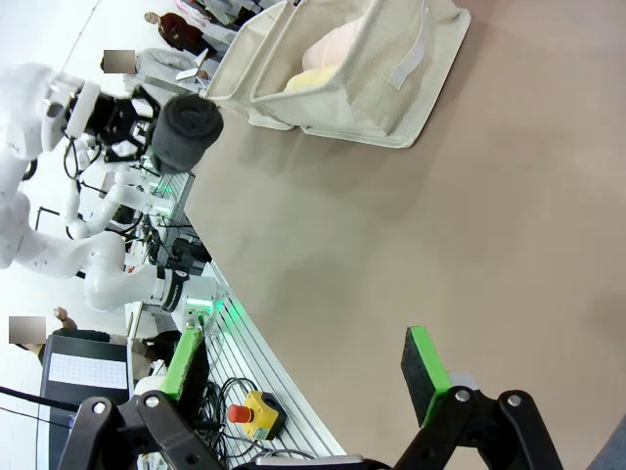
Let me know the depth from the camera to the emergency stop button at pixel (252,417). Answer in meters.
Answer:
about 0.633 meters
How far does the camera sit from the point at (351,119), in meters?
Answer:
about 0.381 meters
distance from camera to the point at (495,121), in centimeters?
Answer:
about 30.2 centimeters
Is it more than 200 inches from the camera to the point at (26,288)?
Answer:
no
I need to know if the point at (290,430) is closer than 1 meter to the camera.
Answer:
yes
